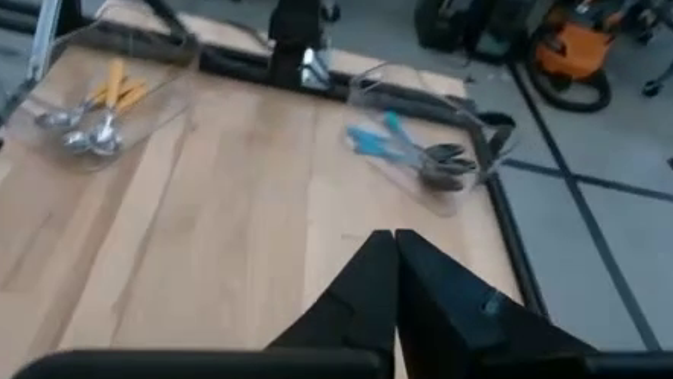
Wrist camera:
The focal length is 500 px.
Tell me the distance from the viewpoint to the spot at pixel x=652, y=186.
2.70 m

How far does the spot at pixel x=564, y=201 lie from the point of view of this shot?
2.41 m

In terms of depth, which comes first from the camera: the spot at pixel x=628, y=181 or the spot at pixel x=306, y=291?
the spot at pixel x=306, y=291

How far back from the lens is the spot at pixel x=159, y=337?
0.51 m

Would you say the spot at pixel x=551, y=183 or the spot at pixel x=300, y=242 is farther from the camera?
the spot at pixel x=551, y=183

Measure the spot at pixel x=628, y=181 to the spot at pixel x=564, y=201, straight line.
0.57 m

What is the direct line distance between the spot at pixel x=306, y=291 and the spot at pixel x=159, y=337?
0.17 m

